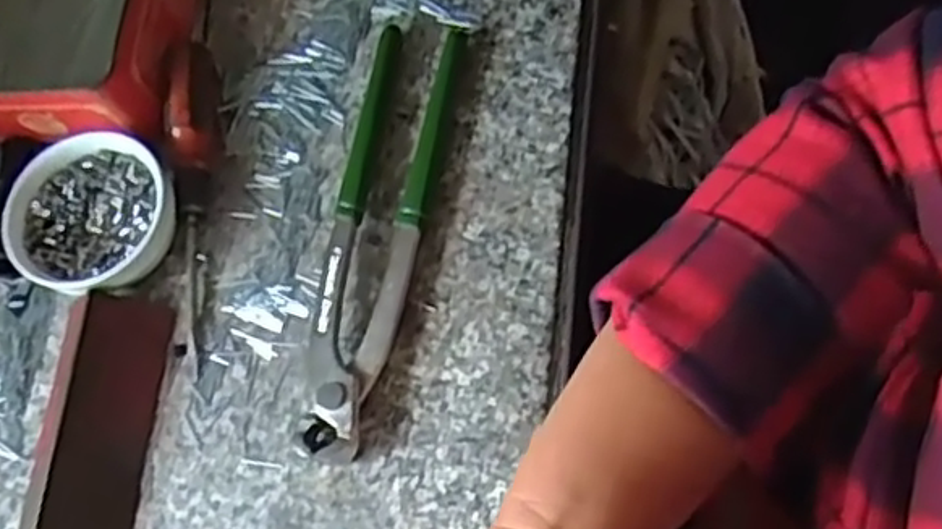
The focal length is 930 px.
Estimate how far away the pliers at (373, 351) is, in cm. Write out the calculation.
Opposite edges: (445, 28), (342, 462)
Real size across the view ≈ 19.1 cm
Size in pixels = √((445 − 342)² + (462 − 28)²) = 446 px
Depth = focal length × real size / size in pixels = 930 × 19.1 / 446 = 39.8 cm
